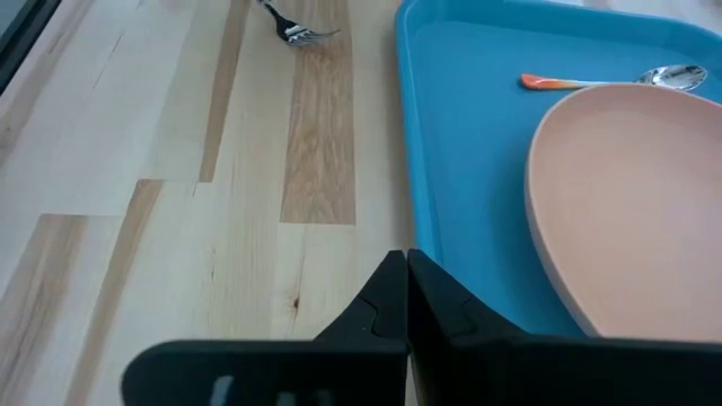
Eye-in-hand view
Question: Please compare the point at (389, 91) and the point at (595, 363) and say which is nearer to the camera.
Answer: the point at (595, 363)

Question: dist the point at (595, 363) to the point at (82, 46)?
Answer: roughly 35.9 centimetres

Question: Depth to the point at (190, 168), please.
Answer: roughly 23.3 centimetres

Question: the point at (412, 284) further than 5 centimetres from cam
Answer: yes

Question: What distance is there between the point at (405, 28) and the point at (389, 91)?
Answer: roughly 5.6 centimetres

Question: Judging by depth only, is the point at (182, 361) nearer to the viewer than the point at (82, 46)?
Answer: yes

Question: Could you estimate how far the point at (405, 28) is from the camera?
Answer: roughly 29.8 centimetres

